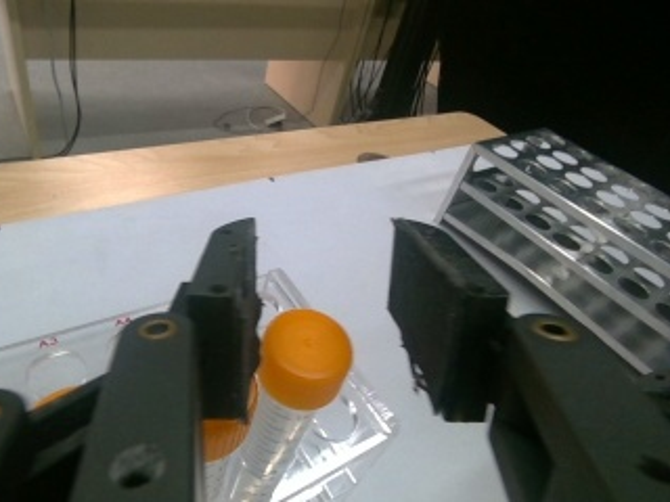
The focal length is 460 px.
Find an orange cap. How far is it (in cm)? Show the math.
Location: (304, 354)
Edges: (281, 403), (325, 315)
Apparent span = sqrt((325 - 281)**2 + (403 - 315)**2) = 98 px
Physical span ~ 2.2 cm
Distance = focal length * physical span / apparent span = 460 * 2.2 / 98 = 10.3 cm
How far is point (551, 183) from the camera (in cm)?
30.3
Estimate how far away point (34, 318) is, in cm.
23.4
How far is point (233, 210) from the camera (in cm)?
33.5
